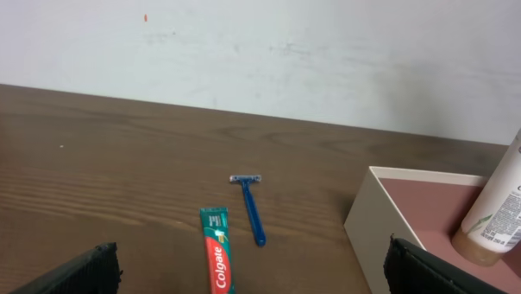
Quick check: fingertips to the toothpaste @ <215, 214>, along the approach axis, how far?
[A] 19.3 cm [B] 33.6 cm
A
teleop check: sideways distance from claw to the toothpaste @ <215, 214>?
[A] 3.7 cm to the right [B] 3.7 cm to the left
B
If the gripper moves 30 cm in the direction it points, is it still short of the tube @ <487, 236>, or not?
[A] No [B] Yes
A
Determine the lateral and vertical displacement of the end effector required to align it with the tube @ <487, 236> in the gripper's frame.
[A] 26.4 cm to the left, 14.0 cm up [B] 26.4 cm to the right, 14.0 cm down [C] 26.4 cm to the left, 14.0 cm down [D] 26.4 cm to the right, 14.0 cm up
B
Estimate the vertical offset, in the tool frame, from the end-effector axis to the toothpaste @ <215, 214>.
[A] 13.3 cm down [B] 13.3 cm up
A
